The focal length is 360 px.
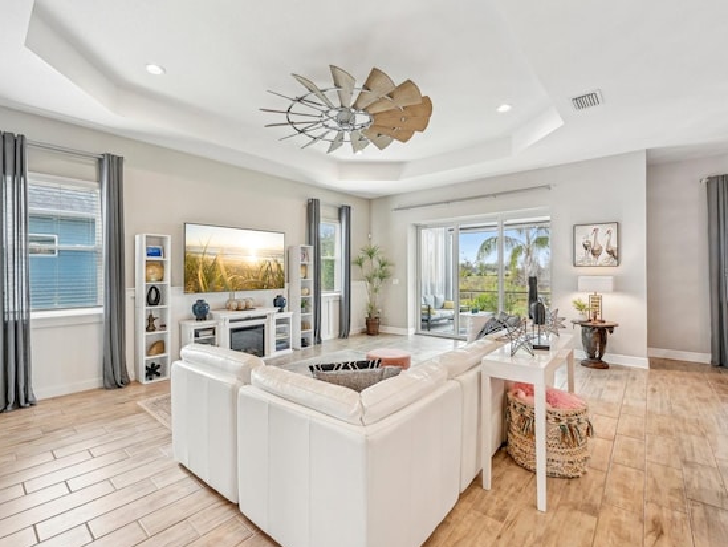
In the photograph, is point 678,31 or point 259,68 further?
point 259,68

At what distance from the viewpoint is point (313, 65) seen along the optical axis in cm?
327

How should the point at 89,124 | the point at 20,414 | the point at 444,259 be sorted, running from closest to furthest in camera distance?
1. the point at 20,414
2. the point at 89,124
3. the point at 444,259

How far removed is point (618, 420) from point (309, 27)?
4.25 m

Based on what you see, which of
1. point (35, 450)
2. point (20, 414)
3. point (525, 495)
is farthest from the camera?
point (20, 414)

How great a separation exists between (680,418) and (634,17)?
3.32 meters

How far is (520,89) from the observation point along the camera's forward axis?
3839 mm

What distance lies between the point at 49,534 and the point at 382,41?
389cm

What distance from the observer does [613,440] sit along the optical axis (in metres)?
2.96

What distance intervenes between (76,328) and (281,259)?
2.93 m

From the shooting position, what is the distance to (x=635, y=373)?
482 centimetres

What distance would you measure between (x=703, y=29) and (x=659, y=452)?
3004 millimetres

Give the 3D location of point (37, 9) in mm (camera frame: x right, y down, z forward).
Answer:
(-2346, -1889, 2450)

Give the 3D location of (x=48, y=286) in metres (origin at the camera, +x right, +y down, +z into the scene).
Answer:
(-3.50, 0.14, 3.80)

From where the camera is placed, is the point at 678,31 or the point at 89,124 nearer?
the point at 678,31

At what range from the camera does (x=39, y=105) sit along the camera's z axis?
11.1 ft

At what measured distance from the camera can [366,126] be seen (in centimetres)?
345

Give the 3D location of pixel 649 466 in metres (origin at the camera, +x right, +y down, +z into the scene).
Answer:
(1.96, 1.33, 2.57)

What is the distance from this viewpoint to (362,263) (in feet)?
25.7

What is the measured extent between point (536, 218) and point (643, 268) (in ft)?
5.35

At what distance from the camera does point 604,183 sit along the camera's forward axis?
535 cm

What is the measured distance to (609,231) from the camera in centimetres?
527
